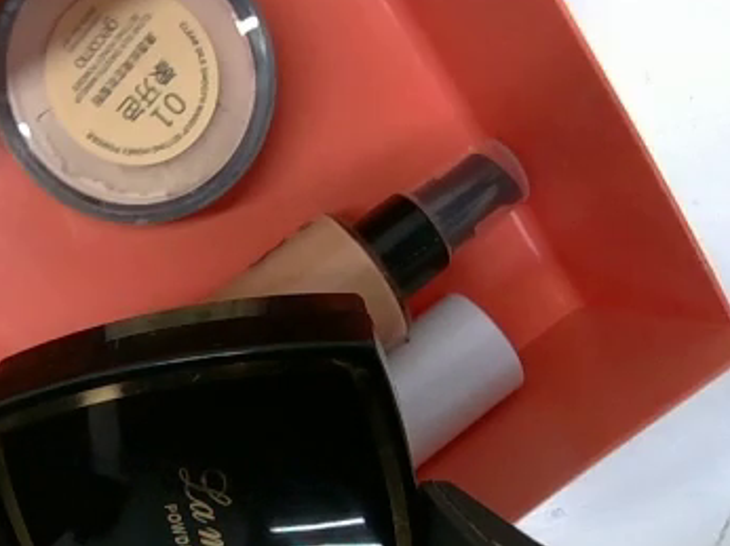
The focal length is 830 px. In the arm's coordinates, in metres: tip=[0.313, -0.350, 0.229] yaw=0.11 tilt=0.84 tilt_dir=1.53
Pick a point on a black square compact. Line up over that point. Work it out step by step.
Black square compact: at (195, 485)
Spot straight below the gripper: (215, 490)
Offset right in the image ≈ -0.006 m
Offset up in the image ≈ 0.005 m
Image right, in the arm's axes = (cos(yaw), sin(yaw)) = (cos(0.11), sin(0.11)) = (0.994, 0.110)
Image up, in the arm's axes = (-sin(yaw), cos(yaw)) = (-0.110, 0.994)
Move = offset right * image right + offset up * image up = -0.006 * (0.994, 0.110) + 0.005 * (-0.110, 0.994) = (-0.007, 0.004) m
New position = tip + move = (0.313, -0.350) + (-0.007, 0.004) = (0.306, -0.346) m
Distance to move = sqrt((-0.007)^2 + 0.004^2) = 0.008 m
Already lined up (within 0.02 m)? 0.008 < 0.02, so yes
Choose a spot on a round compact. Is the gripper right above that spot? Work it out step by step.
Round compact: at (129, 70)
Spot straight below the gripper: (215, 490)
Offset right in the image ≈ -0.015 m
Offset up in the image ≈ 0.085 m
Image right, in the arm's axes = (cos(yaw), sin(yaw)) = (cos(0.11), sin(0.11)) = (0.994, 0.110)
Image up, in the arm's axes = (-sin(yaw), cos(yaw)) = (-0.110, 0.994)
Move = offset right * image right + offset up * image up = -0.015 * (0.994, 0.110) + 0.085 * (-0.110, 0.994) = (-0.024, 0.083) m
New position = tip + move = (0.313, -0.350) + (-0.024, 0.083) = (0.289, -0.267) m
Distance to move = sqrt((-0.024)^2 + 0.083^2) = 0.086 m
Lined up (within 0.02 m)? 0.086 >= 0.02, so no
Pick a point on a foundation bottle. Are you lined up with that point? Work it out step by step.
Foundation bottle: at (387, 245)
Spot straight below the gripper: (215, 490)
Offset right in the image ≈ 0.045 m
Offset up in the image ≈ 0.050 m
Image right, in the arm's axes = (cos(yaw), sin(yaw)) = (cos(0.11), sin(0.11)) = (0.994, 0.110)
Image up, in the arm's axes = (-sin(yaw), cos(yaw)) = (-0.110, 0.994)
Move = offset right * image right + offset up * image up = 0.045 * (0.994, 0.110) + 0.050 * (-0.110, 0.994) = (0.039, 0.055) m
New position = tip + move = (0.313, -0.350) + (0.039, 0.055) = (0.352, -0.295) m
Distance to move = sqrt(0.039^2 + 0.055^2) = 0.067 m
Lined up (within 0.02 m)? 0.067 >= 0.02, so no
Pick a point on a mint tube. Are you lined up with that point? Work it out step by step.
Mint tube: at (448, 367)
Spot straight below the gripper: (215, 490)
Offset right in the image ≈ 0.062 m
Offset up in the image ≈ 0.021 m
Image right, in the arm's axes = (cos(yaw), sin(yaw)) = (cos(0.11), sin(0.11)) = (0.994, 0.110)
Image up, in the arm's axes = (-sin(yaw), cos(yaw)) = (-0.110, 0.994)
Move = offset right * image right + offset up * image up = 0.062 * (0.994, 0.110) + 0.021 * (-0.110, 0.994) = (0.059, 0.028) m
New position = tip + move = (0.313, -0.350) + (0.059, 0.028) = (0.372, -0.322) m
Distance to move = sqrt(0.059^2 + 0.028^2) = 0.065 m
Lined up (within 0.02 m)? 0.065 >= 0.02, so no
